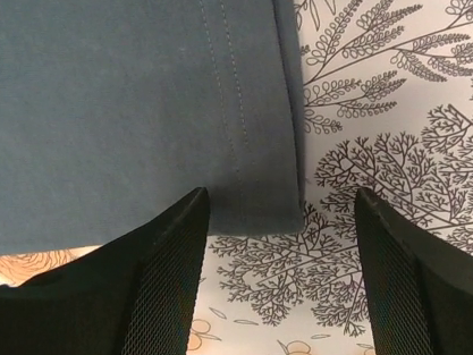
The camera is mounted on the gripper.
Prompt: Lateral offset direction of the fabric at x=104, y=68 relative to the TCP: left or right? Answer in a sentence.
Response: In this image, the fabric at x=104, y=68 sits on the gripper's left.

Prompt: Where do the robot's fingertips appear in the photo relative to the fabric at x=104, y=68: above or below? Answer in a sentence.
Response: In the photo, the robot's fingertips are below the fabric at x=104, y=68.

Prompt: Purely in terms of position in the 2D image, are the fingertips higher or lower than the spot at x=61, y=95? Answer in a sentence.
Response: The fingertips are lower in the 2D image.

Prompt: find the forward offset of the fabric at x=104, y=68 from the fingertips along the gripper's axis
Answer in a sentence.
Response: Ignoring sideways offset, the fabric at x=104, y=68 is ahead of the fingertips along the approach axis by 26 millimetres.

